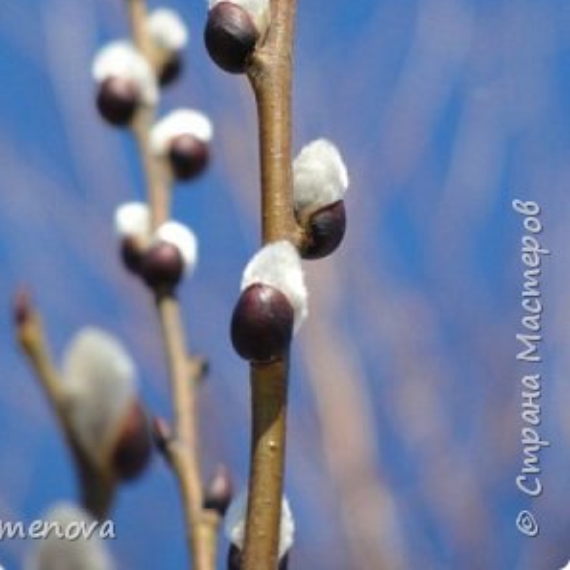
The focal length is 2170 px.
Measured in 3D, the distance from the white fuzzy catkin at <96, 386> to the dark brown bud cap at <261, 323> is 6 centimeters.
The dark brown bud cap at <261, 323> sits 24 centimeters from the camera.
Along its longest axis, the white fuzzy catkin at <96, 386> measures 1 centimeter.
